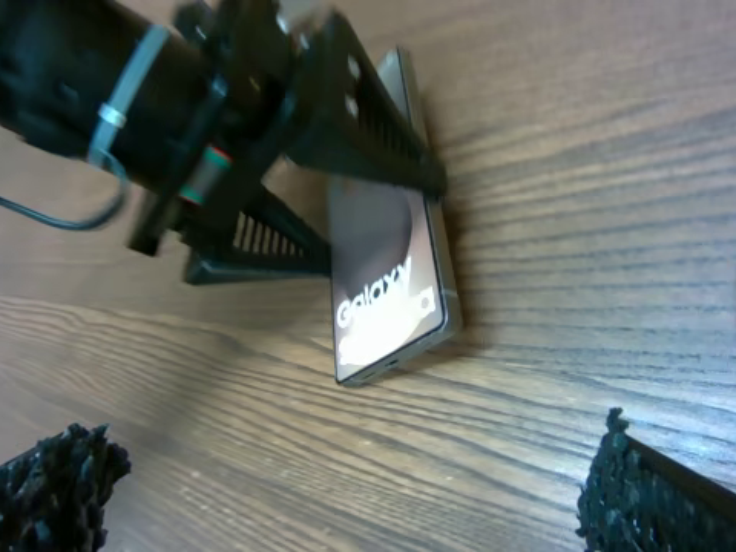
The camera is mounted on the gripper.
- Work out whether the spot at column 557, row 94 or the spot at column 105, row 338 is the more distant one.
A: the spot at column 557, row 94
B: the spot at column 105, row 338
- B
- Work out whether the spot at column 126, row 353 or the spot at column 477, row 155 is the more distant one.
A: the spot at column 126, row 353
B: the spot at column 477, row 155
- A
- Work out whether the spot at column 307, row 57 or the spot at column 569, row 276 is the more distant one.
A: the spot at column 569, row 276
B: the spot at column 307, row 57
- A
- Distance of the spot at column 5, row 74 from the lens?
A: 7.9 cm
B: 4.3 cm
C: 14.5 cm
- C
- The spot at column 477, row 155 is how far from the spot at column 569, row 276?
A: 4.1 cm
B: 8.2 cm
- B
